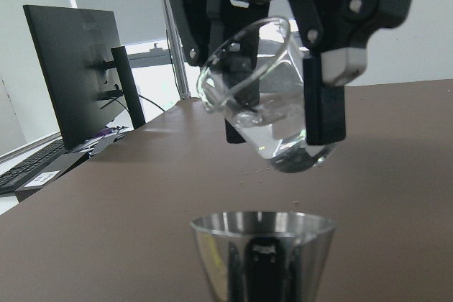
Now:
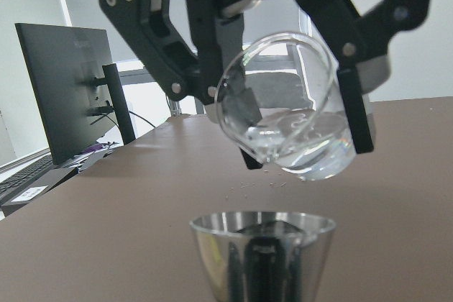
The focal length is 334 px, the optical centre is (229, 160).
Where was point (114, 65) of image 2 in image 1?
[123, 47]
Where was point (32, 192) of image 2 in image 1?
[45, 177]
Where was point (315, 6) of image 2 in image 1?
moved
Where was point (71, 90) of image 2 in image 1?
[81, 74]
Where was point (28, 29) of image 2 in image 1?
[36, 11]
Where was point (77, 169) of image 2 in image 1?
[88, 154]
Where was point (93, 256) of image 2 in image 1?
[107, 242]
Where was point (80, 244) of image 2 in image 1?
[94, 230]
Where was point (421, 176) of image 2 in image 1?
[440, 162]
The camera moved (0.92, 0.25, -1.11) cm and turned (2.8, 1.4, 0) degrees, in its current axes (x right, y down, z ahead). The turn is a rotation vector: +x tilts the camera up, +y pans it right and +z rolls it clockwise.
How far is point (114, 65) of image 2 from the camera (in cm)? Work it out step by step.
Same point in image 1: (123, 47)
Lens distortion: small
With the camera's turn undone = (123, 47) rotated by (-2.8, -1.4, 0) degrees = (116, 64)
Disparity in x = 116 − 114 = 2 px, too small to triangulate
Depth by eye ≈ 97.4 cm
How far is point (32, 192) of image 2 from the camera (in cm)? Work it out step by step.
Same point in image 1: (45, 177)
Lens distortion: small
With the camera's turn undone = (45, 177) rotated by (-2.8, -1.4, 0) degrees = (33, 194)
Disparity in y = 194 − 192 = 2 px, too small to triangulate
Depth by eye ≈ 82.2 cm
